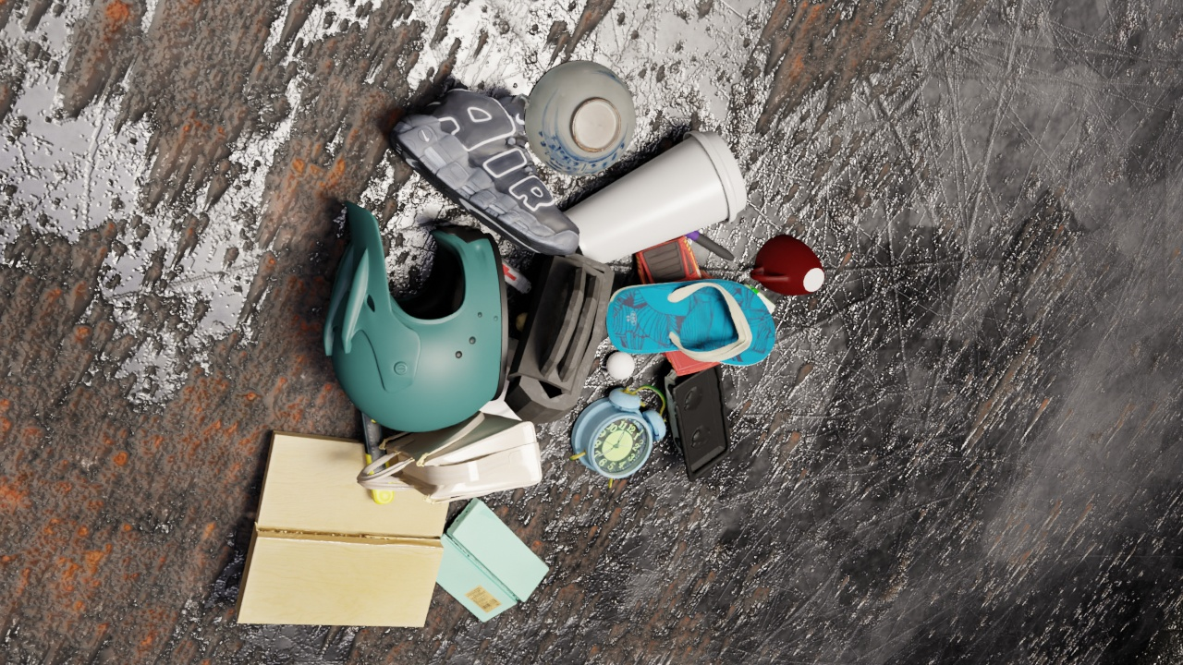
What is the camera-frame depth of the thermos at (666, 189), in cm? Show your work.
Edge pixels: (579, 234), (739, 168)
Physical size parallel to the image plane ≈ 22.7 cm
Size in pixels = √((739 − 579)² + (234 − 168)²) = 173 px
Focal length ≈ 850 px
Distance from the camera = focal length × physical size ÷ size in pixels = 850 × 22.7 ÷ 173 = 111.5 cm
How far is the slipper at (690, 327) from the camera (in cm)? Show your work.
Edge pixels: (607, 311), (776, 328)
Physical size parallel to the image plane ≈ 22.4 cm
Size in pixels = √((776 − 607)² + (328 − 311)²) = 170 px
Distance from the camera = focal length × physical size ÷ size in pixels = 850 × 22.4 ÷ 170 = 112.0 cm
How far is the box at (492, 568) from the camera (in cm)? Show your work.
Edge pixels: (450, 525), (525, 601)
Physical size parallel to the image plane ≈ 15.9 cm
Size in pixels = √((525 − 450)² + (601 − 525)²) = 107 px
Distance from the camera = focal length × physical size ÷ size in pixels = 850 × 15.9 ÷ 107 = 126.3 cm
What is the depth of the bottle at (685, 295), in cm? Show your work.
Edge pixels: (695, 271), (700, 362)
Physical size parallel to the image plane ≈ 13.3 cm
Size in pixels = √((700 − 695)² + (362 − 271)²) = 91 px
Distance from the camera = focal length × physical size ÷ size in pixels = 850 × 13.3 ÷ 91 = 124.2 cm
